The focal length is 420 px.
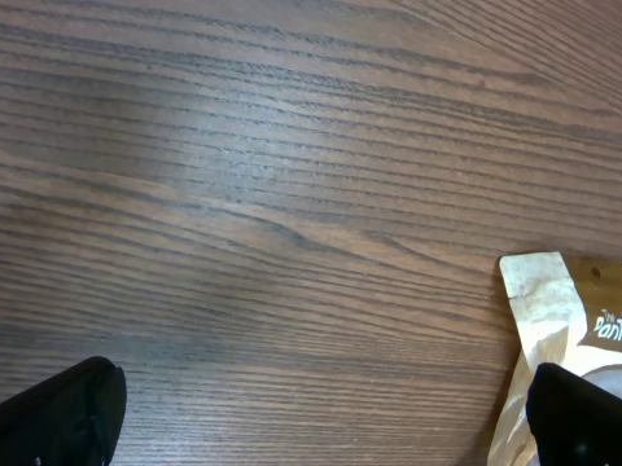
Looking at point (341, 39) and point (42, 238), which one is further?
point (341, 39)

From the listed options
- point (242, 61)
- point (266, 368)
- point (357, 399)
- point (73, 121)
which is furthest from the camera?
point (357, 399)

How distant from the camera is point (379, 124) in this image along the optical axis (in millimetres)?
227

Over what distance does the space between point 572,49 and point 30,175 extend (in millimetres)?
314

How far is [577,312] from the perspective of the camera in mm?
250

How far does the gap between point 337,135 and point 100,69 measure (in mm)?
112

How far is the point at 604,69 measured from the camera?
0.279 meters

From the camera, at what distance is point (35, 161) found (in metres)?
0.175

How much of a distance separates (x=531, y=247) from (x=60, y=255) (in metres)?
0.275

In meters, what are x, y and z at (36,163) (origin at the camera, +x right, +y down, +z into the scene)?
(-0.114, -0.029, 0.176)

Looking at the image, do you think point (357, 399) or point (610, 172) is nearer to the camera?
point (357, 399)

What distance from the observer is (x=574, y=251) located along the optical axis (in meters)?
0.294

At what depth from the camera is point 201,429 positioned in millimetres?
218

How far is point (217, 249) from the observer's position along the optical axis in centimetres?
20.7

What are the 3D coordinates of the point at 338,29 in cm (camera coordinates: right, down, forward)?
(1.4, -10.3, 21.2)

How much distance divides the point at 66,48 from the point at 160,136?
0.160ft

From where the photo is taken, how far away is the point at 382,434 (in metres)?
0.259

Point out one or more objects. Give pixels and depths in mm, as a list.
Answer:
- snack bag (578,338): 251 mm
